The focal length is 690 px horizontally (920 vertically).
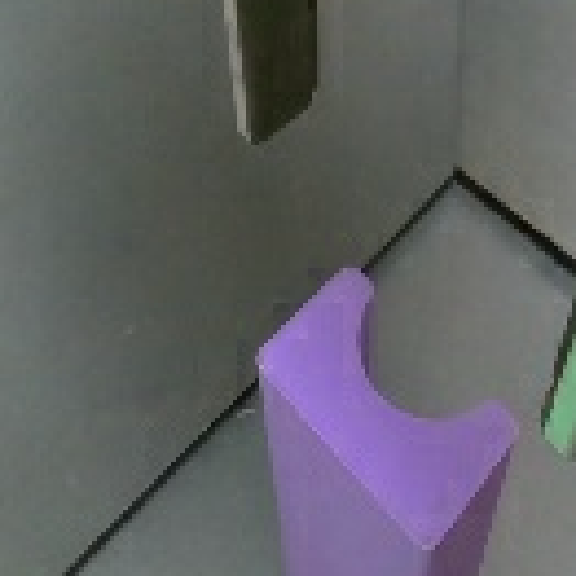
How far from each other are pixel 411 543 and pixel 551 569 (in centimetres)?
17.7

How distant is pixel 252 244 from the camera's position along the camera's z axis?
1.152ft

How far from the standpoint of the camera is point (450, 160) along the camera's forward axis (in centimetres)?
41.5

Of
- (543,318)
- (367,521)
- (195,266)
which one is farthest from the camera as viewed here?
(543,318)

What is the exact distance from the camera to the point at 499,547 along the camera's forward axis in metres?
0.301

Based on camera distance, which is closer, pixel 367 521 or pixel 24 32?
pixel 367 521

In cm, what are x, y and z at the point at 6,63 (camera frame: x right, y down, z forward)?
(-11.4, -6.8, 30.3)

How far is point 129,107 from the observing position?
325 millimetres

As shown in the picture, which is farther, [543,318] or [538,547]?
[543,318]

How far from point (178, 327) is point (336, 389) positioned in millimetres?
174

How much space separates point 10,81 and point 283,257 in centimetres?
13.5

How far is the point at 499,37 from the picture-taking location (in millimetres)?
406

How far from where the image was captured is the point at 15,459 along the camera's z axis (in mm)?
296

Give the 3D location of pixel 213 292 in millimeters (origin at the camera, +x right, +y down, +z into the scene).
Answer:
(-35, 2, 340)

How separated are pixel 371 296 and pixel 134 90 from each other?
7.14 inches

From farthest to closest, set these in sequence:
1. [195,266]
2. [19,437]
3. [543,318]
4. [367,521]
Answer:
[543,318], [195,266], [19,437], [367,521]

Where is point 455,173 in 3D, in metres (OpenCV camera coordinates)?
(0.104, -0.053, 0.426)

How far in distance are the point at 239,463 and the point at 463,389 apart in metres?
0.117

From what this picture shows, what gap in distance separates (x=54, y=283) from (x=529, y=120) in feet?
0.863

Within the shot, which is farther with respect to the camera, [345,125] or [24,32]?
[345,125]

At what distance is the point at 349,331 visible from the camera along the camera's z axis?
0.585 feet

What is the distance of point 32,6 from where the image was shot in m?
0.308

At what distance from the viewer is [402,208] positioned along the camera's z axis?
39.6 centimetres
